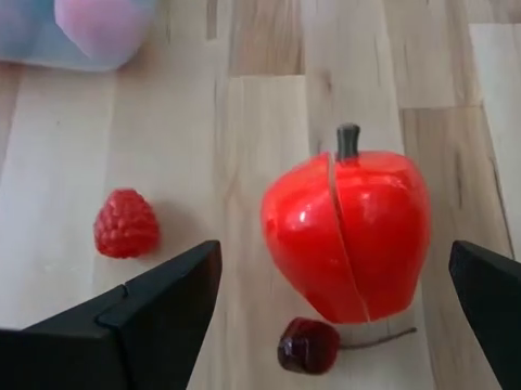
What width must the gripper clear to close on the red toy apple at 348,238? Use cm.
Roughly 5.6 centimetres.

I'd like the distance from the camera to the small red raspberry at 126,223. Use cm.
Roughly 13.0 centimetres.

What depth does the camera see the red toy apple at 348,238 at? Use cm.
Roughly 10.3 centimetres.

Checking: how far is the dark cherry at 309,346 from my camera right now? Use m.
Roughly 0.123 metres.

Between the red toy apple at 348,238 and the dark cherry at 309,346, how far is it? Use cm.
Roughly 4.6 centimetres.

